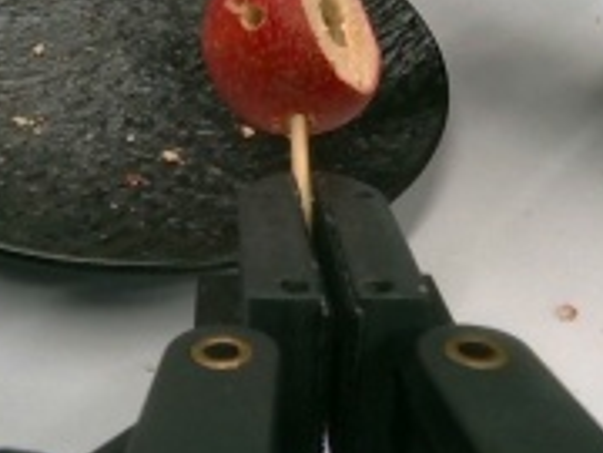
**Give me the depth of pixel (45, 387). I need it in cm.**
16.8cm

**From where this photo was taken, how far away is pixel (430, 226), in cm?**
23.0cm

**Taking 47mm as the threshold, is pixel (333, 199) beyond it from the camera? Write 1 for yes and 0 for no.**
1

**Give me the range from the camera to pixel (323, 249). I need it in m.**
0.095m

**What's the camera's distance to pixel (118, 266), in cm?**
16.7cm

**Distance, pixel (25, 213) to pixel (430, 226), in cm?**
12.1cm

